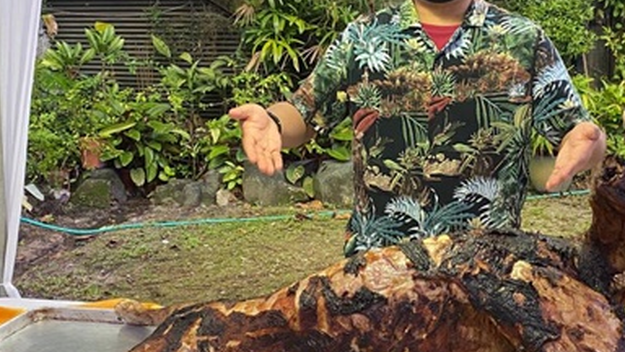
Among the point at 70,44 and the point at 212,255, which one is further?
the point at 70,44

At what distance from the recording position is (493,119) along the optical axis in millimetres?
2369

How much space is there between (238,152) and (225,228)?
941mm

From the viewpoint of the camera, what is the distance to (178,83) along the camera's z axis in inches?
323

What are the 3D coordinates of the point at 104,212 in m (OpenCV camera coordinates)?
(-1.83, 0.32, 7.74)

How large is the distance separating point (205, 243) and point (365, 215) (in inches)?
177

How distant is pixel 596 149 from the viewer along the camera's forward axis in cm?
187

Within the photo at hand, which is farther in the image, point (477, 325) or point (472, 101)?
point (472, 101)

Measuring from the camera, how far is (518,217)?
2.45 meters

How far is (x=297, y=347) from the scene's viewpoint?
219 cm

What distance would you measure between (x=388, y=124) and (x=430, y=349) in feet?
2.27

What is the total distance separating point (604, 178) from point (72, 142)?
254 inches

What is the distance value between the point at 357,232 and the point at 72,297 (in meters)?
4.03

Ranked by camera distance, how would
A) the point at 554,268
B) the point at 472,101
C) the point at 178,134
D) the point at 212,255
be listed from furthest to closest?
the point at 178,134
the point at 212,255
the point at 472,101
the point at 554,268

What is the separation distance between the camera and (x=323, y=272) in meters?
2.16

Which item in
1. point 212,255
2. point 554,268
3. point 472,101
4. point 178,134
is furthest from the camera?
point 178,134

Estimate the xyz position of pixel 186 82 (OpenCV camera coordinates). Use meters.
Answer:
(-1.20, -0.90, 8.23)

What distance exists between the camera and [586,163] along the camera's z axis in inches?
71.6

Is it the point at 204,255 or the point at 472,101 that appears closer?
the point at 472,101

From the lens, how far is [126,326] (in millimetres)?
3319

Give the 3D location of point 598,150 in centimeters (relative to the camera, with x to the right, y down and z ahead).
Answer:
(66, -6, 188)

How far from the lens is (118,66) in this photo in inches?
340

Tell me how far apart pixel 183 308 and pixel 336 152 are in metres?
5.21
